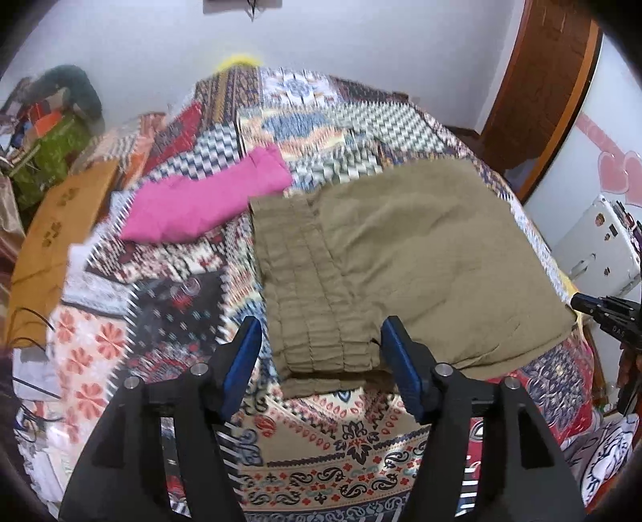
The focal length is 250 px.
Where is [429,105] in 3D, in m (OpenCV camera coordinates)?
(0.870, -1.237, 1.567)

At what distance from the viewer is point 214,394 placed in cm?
6.6

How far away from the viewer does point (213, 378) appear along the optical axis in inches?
2.80

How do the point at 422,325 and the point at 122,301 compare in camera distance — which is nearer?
the point at 422,325

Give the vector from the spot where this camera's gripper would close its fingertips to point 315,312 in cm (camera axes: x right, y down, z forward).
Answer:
(-0.3, -0.2, 1.7)

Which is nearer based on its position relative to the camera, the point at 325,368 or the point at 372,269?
the point at 325,368

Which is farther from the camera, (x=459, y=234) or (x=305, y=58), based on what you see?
(x=305, y=58)

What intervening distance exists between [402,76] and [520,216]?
1.557m

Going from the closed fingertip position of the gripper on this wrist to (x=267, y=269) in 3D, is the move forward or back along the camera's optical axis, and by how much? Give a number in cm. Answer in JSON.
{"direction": "forward", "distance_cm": 4.0}

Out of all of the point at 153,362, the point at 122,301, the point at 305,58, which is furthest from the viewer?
the point at 305,58

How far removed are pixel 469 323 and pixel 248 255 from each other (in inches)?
7.46

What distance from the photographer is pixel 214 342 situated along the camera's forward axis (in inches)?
7.33

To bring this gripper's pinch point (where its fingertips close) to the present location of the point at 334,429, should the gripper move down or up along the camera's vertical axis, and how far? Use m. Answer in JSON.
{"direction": "down", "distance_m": 0.069}

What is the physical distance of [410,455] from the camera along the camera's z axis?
10.3 centimetres

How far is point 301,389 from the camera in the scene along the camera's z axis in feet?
0.464

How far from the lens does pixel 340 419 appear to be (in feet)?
0.423

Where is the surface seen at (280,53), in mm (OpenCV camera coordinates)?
(-228, -1147, 1012)

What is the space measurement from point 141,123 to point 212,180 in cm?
63.2

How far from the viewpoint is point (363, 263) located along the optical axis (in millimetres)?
179

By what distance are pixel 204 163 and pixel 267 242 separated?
305 mm

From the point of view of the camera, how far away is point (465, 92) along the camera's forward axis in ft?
4.891

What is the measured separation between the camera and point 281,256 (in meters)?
0.177

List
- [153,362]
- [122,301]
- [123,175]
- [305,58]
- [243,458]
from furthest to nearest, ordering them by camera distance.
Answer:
[305,58]
[123,175]
[122,301]
[153,362]
[243,458]

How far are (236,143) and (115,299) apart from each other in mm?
331

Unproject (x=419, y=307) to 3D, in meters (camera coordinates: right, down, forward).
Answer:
(0.067, 0.033, 0.157)

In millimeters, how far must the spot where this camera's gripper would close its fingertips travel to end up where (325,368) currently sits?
28

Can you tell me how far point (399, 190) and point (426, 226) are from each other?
7.8cm
